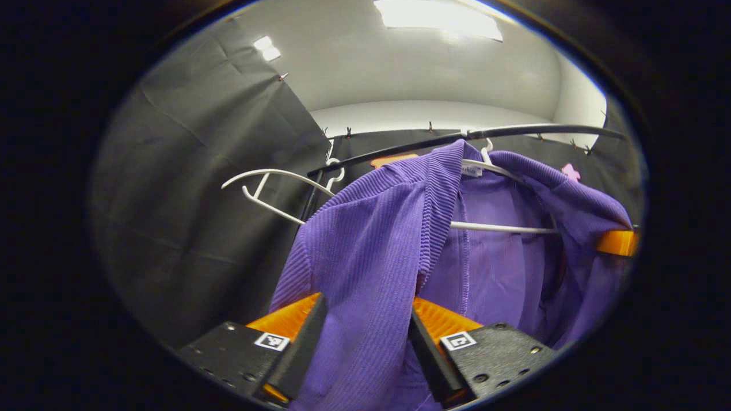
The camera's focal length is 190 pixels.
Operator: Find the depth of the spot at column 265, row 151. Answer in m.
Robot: 0.706 m
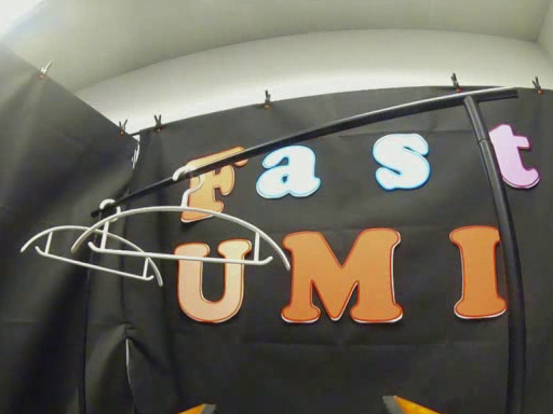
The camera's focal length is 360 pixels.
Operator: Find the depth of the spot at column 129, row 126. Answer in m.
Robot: 1.821 m
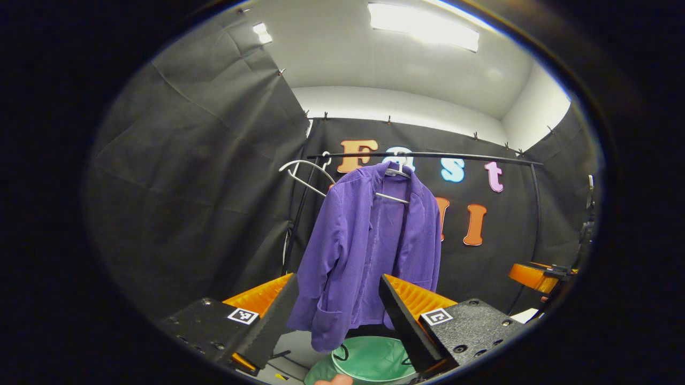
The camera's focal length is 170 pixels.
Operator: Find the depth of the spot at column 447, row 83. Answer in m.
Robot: 1.483 m
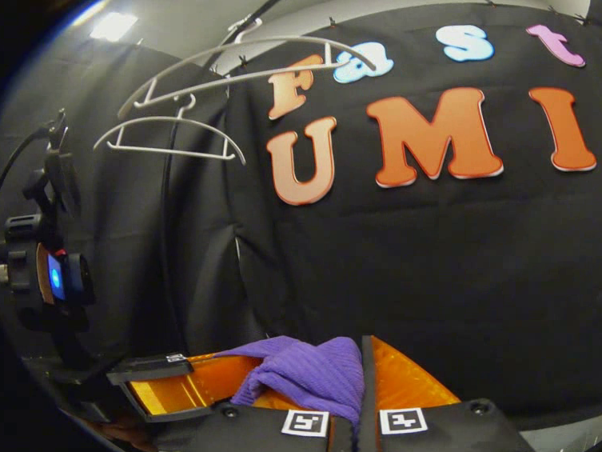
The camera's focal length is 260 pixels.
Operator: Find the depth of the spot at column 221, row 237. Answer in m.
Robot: 1.132 m
